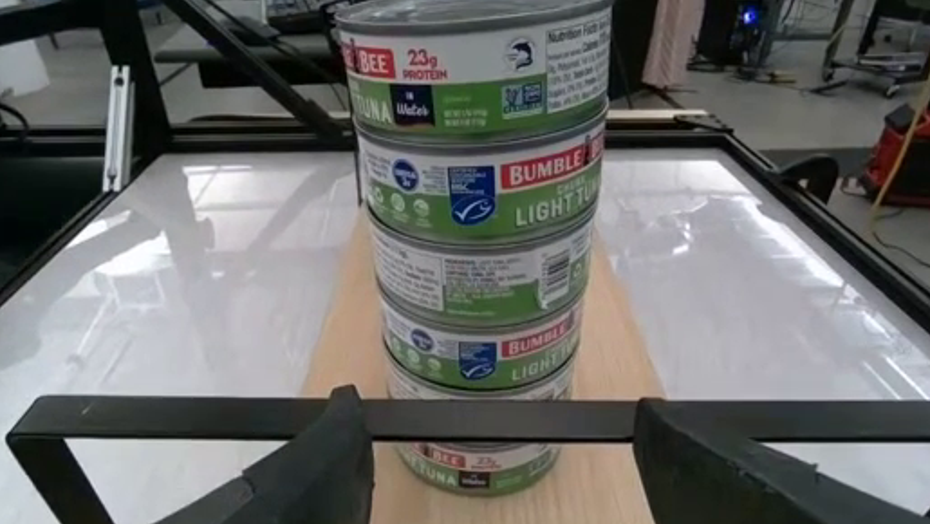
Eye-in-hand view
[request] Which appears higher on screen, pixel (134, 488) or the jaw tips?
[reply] The jaw tips are higher in the image.
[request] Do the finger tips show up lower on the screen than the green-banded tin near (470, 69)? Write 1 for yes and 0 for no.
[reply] 1.
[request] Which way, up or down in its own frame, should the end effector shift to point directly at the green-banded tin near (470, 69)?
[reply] You'd move up.
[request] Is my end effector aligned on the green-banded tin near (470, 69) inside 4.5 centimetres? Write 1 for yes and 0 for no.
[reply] 0
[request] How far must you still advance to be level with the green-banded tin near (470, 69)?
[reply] 7.3 centimetres ahead.
